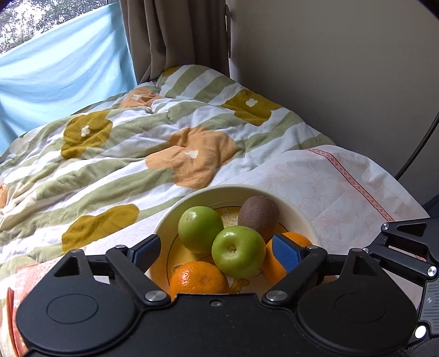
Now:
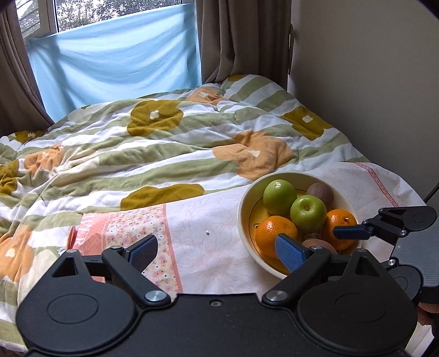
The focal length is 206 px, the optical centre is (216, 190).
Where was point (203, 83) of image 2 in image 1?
[138, 83]
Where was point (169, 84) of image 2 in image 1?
[104, 91]
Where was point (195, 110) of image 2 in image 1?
[124, 118]
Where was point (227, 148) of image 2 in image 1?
[161, 154]
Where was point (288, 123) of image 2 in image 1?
[230, 111]
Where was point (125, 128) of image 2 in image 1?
[59, 152]
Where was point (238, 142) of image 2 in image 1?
[174, 144]
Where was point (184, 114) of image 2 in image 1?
[114, 125]
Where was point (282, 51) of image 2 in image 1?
[219, 35]
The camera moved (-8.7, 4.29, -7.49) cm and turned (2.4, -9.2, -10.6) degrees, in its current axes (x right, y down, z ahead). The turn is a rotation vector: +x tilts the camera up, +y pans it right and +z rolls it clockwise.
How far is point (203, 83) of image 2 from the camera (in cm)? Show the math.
Match in image 1: (138, 83)
Lens distortion: too large to triangulate
Estimated depth ≈ 120.7 cm
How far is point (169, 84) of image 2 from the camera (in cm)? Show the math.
Match in image 1: (104, 91)
Lens distortion: too large to triangulate
Estimated depth ≈ 126.2 cm
